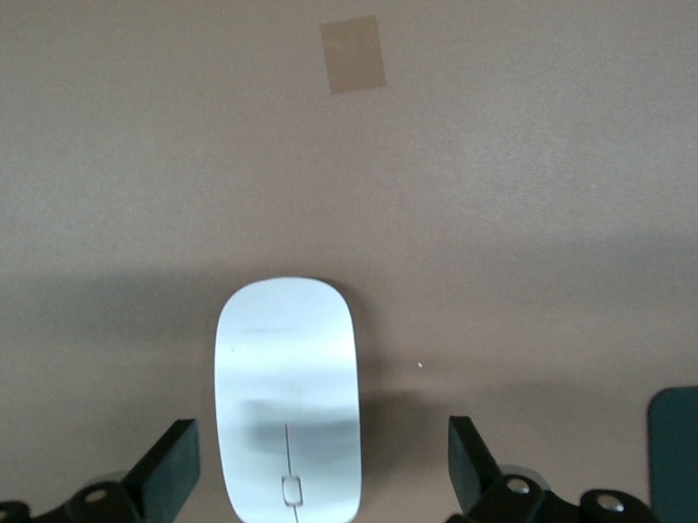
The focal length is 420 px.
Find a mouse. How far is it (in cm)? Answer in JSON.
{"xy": [285, 360], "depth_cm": 17.0}
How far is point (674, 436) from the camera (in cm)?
18.5
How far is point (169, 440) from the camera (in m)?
0.132
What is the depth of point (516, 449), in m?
0.187
